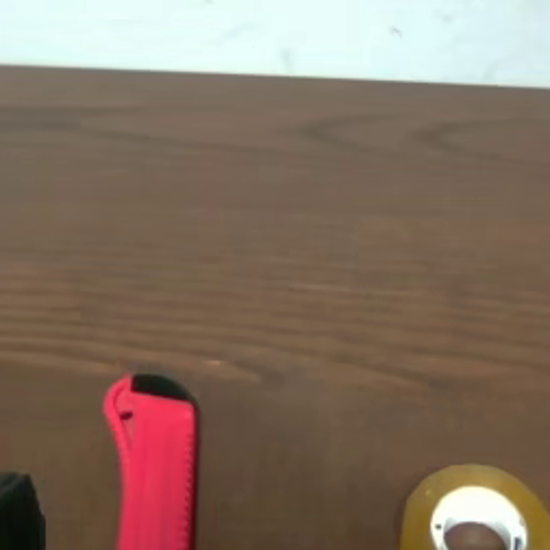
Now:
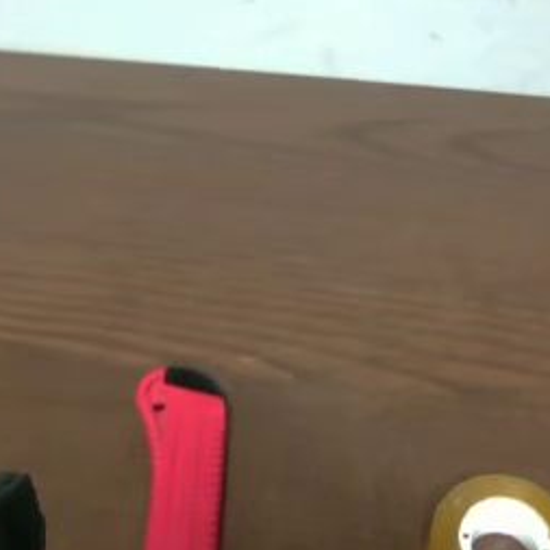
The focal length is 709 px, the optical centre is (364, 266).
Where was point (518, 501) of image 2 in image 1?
[489, 489]
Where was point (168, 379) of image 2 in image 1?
[135, 387]
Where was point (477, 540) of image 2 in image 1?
[449, 530]
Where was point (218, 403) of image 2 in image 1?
[187, 408]
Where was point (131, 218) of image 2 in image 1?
[95, 226]
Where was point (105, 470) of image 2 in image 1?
[75, 481]
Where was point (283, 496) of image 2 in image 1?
[255, 498]
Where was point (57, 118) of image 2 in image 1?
[17, 129]
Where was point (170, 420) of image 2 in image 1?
[138, 428]
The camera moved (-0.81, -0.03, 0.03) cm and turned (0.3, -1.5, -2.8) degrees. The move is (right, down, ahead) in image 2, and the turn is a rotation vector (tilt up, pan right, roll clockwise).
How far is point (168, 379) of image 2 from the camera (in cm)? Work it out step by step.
Match in image 1: (135, 387)
Lens distortion: small
Corrected for the turn = (135, 387) rotated by (-0.3, 1.5, 2.8) degrees = (149, 379)
Disparity in x = 149 − 168 = -19 px
Pixels from centre = 149 − 364 = -215 px
Depth = (focal length × move right − pixels from centre × move ahead) / disparity = (709 × (-0.81) − (-215) × 0.03) / (-19) = (-574.29 − (-6.45)) / (-19) = -567.84 / (-19) = 29.9 cm
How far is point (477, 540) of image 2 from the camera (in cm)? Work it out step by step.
Match in image 1: (449, 530)
Lens distortion: small
Corrected for the turn = (449, 530) rotated by (-0.3, 1.5, 2.8) degrees = (455, 539)
Disparity in x = 455 − 477 = -22 px
Pixels from centre = 455 − 364 = 91 px
Depth = (focal length × move right − pixels from centre × move ahead) / disparity = (709 × (-0.81) − 91 × 0.03) / (-22) = (-574.29 − 2.73) / (-22) = -577.02 / (-22) = 26.2 cm
